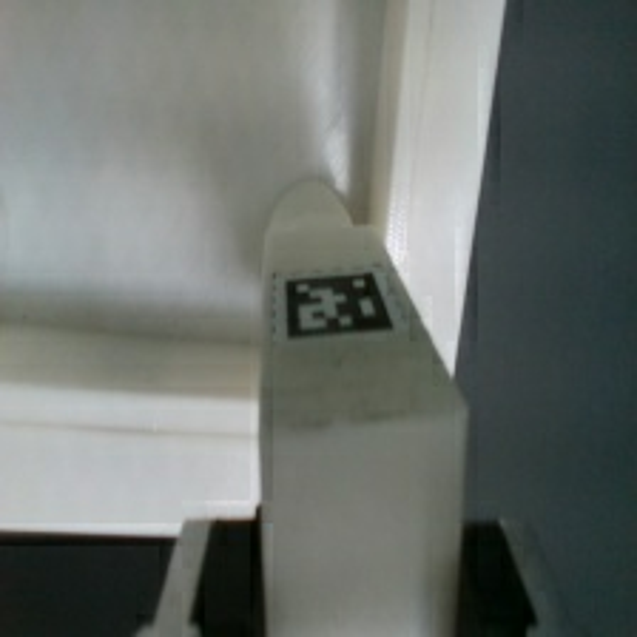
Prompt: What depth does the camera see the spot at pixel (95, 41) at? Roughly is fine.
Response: around 13cm

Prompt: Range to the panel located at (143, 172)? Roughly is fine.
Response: around 14cm

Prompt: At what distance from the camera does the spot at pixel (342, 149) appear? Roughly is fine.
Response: around 15cm

